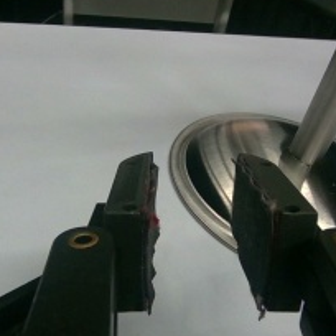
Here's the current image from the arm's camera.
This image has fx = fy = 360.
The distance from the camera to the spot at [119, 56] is 32.2 cm.
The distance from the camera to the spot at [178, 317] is 13.7 cm.
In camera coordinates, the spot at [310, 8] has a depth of 157.6 cm.
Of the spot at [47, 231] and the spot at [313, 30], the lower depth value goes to the spot at [47, 231].
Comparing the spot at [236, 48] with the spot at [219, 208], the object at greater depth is the spot at [236, 48].
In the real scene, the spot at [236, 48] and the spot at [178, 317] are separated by 32.3 cm, point to point.
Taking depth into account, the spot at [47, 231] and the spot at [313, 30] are 207.6 cm apart.
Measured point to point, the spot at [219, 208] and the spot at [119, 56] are 19.7 cm apart.
